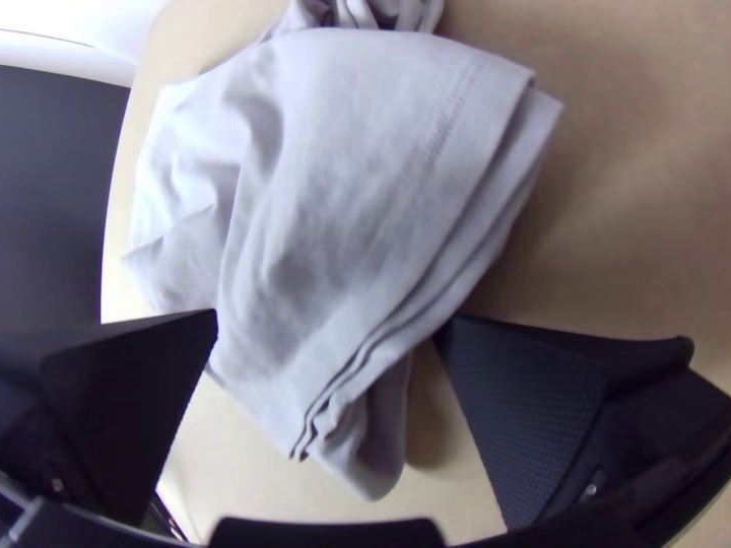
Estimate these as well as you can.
<question>Who is nearer to the camera, point (420, 361) or point (358, 421)? Reply in plain English.</question>
<answer>point (358, 421)</answer>
<question>What depth does the camera see point (138, 44) at? No need to be exact. Reply in plain English.</question>
<answer>About 540 mm from the camera.</answer>
<question>I want to know how far point (385, 471) is from the camera. No need to be exact. Reply in plain English.</question>
<answer>It's 120 mm away.</answer>
<question>What's the spatial distance between point (115, 197) and point (138, 44)? No need to be exact. Reply in plain English.</question>
<answer>They're about 444 mm apart.</answer>
